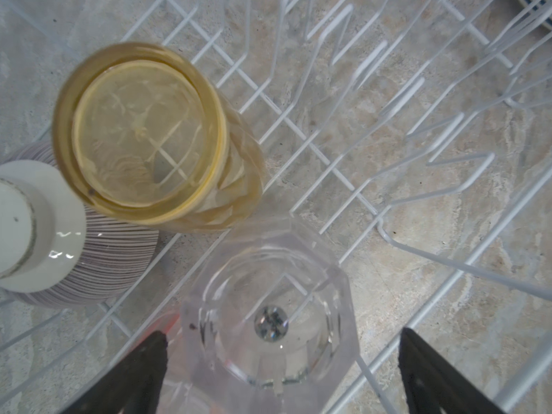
sideways + vertical offset from gripper axis to the dish rack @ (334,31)
Roughly is fine. Answer in a sentence. -> Adjust 2 inches to the right and 5 inches up.
Determine if the end effector, advanced 3 inches along its pointing direction, would still be short of the dish rack. Yes or no? -> yes
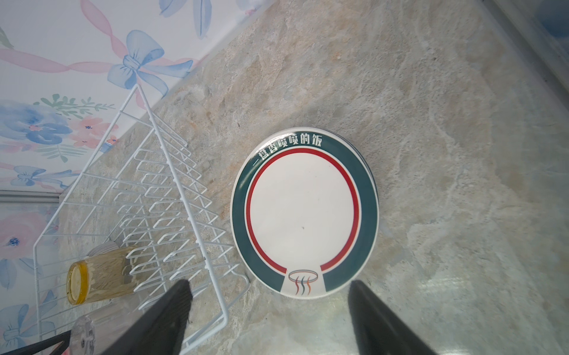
Determine if the end effector, advanced 4 inches along its pointing direction, would still be short of the top plate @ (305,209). Yes or no? -> yes
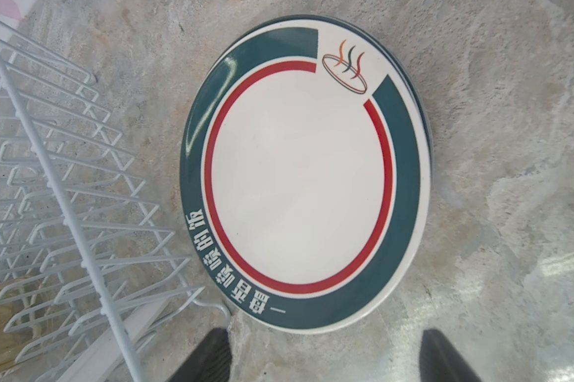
Determine if the end effector, advanced 9 inches along its pointing direction, would still be short of the top plate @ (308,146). Yes or no? -> no
